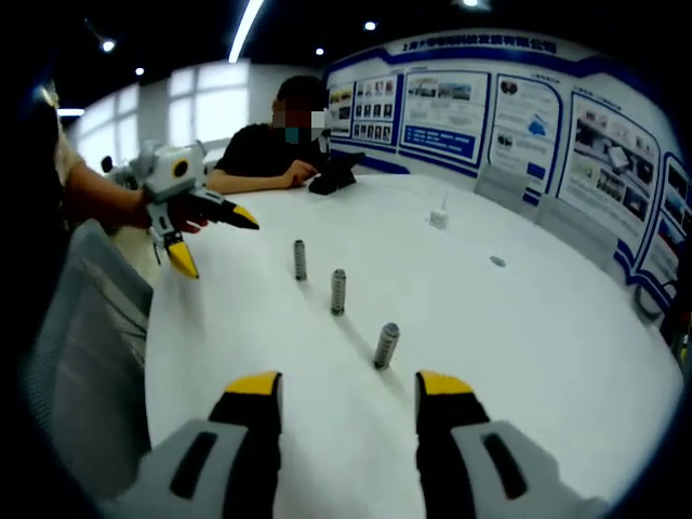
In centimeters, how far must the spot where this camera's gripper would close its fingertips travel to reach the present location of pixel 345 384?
8.0

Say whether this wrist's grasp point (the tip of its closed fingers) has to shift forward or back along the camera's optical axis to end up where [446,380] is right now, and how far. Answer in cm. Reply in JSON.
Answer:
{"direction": "back", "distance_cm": 4.0}

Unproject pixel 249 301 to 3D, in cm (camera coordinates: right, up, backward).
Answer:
(-12.8, -4.3, -26.9)

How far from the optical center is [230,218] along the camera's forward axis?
0.941 ft

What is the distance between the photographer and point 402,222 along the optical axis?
516mm

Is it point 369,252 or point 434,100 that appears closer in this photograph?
point 369,252

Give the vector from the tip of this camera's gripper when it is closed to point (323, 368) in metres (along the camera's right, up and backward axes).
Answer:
(-0.029, -0.035, -0.078)

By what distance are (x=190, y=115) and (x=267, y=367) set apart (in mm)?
4538

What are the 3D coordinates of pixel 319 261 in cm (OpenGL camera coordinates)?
(-4.8, 1.0, -35.5)

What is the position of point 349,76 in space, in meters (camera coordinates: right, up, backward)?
(-0.001, 3.301, -2.902)

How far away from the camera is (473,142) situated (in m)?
1.764

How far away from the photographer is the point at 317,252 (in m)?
0.377

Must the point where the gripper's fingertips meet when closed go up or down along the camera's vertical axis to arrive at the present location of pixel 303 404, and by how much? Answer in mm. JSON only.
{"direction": "down", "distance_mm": 57}

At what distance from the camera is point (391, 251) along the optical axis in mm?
396

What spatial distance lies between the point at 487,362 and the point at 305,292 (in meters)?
0.241

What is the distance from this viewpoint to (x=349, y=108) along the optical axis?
323.4 centimetres

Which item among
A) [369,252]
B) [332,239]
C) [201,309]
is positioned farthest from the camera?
[332,239]

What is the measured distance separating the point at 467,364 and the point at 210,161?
2295 mm

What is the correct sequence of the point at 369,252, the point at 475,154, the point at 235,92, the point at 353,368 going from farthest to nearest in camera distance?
1. the point at 235,92
2. the point at 475,154
3. the point at 369,252
4. the point at 353,368

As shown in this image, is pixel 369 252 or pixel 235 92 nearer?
pixel 369 252

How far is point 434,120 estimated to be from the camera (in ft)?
6.707

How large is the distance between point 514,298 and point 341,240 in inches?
12.80

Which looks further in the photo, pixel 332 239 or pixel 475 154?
pixel 475 154

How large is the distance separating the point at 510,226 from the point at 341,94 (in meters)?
4.082

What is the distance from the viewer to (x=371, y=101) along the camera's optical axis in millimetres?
2745

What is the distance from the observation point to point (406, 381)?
194 mm

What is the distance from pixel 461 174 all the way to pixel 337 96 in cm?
294.0
